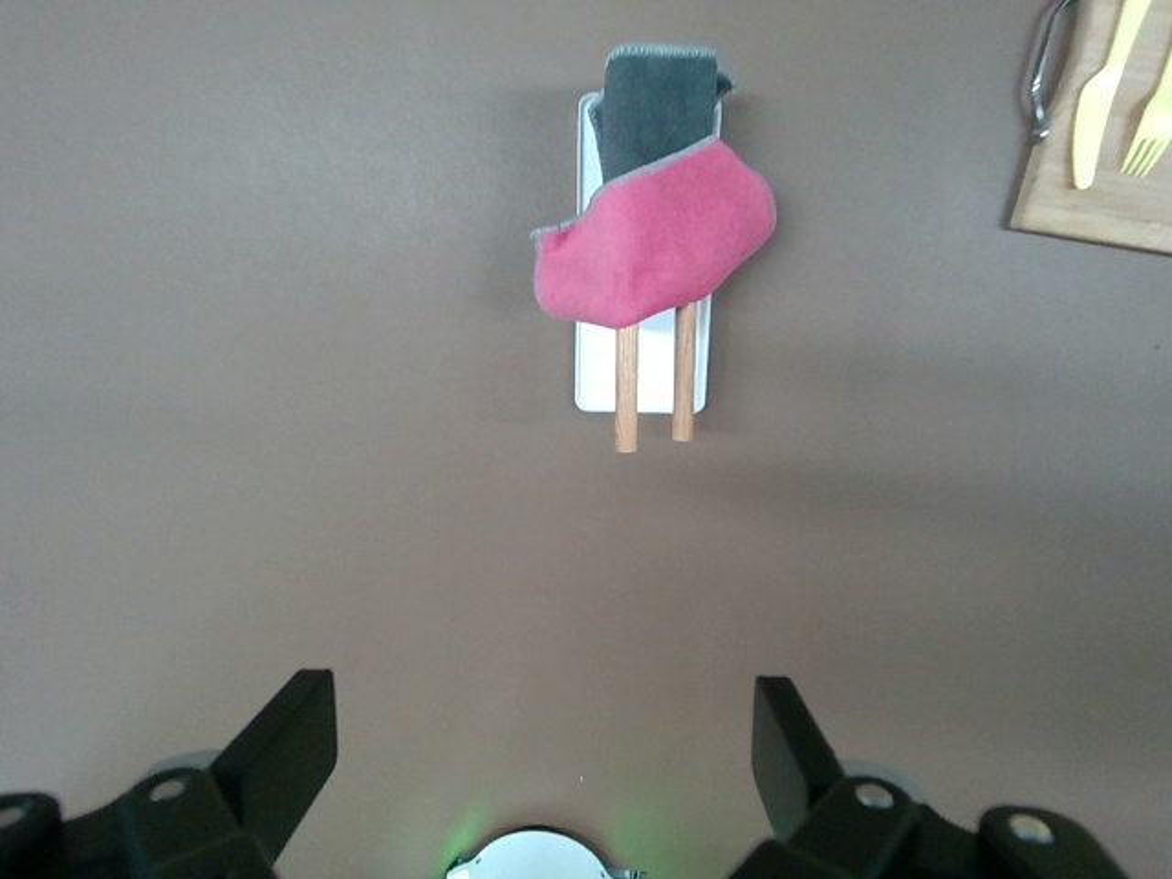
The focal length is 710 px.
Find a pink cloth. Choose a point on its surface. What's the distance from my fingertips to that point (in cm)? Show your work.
Where the fingertips would meet: at (547, 715), depth ≈ 16.4 cm
Pink cloth: at (656, 238), depth ≈ 43.5 cm
Ahead = object depth − fingertip depth = 43.5 − 16.4 = 27.1 cm
Right of the fingertips ≈ 5.0 cm
Down from the fingertips ≈ -19.0 cm
Distance = √(ahead² + right² + down²) = √(27.1² + 5.0² + (-19.0)²) = 33.5 cm
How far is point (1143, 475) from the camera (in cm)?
59.1
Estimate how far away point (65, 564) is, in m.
0.64
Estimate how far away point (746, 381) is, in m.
0.58
